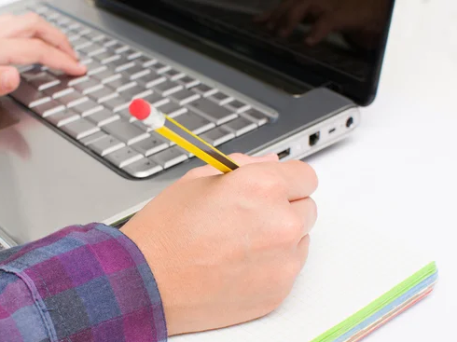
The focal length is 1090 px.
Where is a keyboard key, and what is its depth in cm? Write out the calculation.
Pixel: (212, 111)
Edges: (188, 103), (233, 118)
Size in the image = sqrt((233 - 188)**2 + (118 - 103)**2) = 47 px
Real size ~ 2.9 cm
Depth = focal length * real size / size in the image = 1090 * 2.9 / 47 = 67.3 cm
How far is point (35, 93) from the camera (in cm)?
72.6
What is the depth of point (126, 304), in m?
0.505
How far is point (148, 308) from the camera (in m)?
0.509
